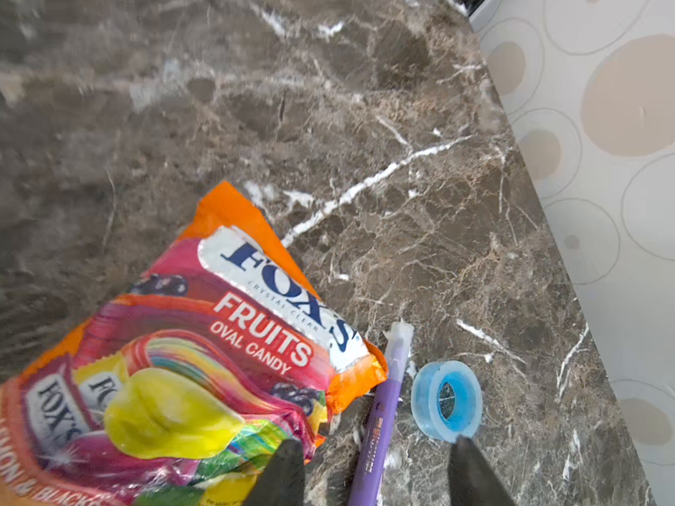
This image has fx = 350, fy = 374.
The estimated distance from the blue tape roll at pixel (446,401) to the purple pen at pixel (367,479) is 0.072 m.
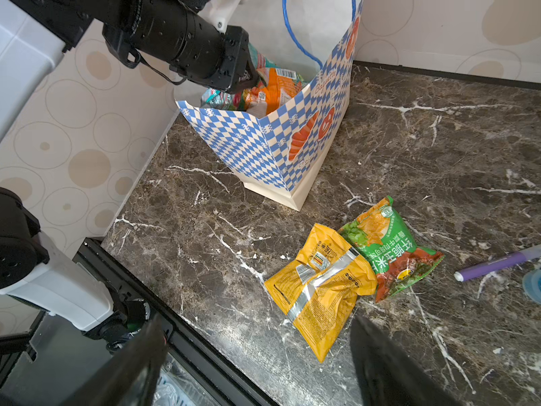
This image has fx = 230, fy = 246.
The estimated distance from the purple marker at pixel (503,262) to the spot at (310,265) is 0.298 m.
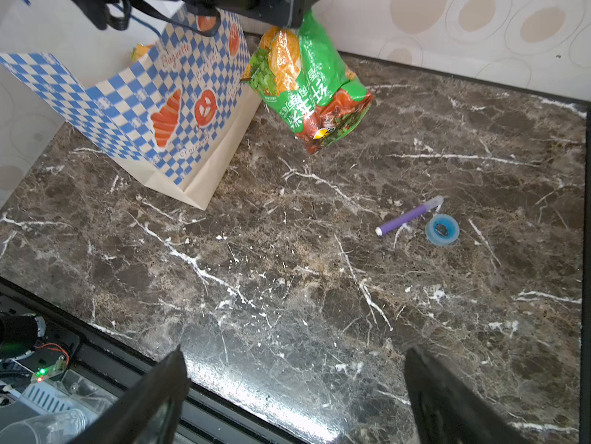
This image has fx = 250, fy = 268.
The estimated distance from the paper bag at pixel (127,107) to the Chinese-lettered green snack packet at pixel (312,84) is 0.203 m.
